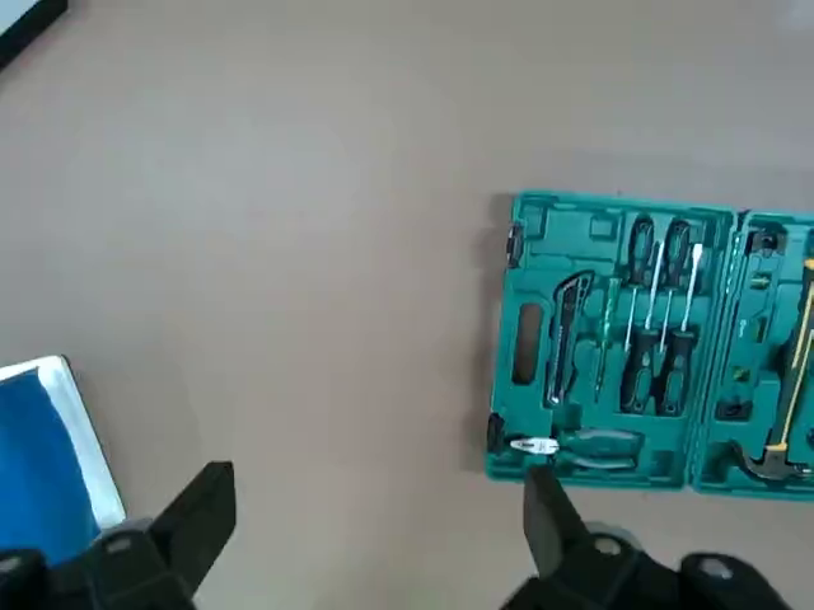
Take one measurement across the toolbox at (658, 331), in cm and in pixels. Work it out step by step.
Real size ≈ 35.1 cm
Edge pixels: (648, 488), (668, 204)
Size in the image = √((668 - 648)² + (488 - 204)²) = 285 px
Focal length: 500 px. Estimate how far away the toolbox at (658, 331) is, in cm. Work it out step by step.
Distance = focal length · real size / size in the image = 500 · 35.1 / 285 = 61.6 cm
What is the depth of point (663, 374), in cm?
59.1
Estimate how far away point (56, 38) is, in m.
0.554
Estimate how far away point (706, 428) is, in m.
0.600
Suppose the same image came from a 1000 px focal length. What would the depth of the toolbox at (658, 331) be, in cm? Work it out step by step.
Distance = focal length · real size / size in the image = 1000 · 35.1 / 285 = 123.2 cm
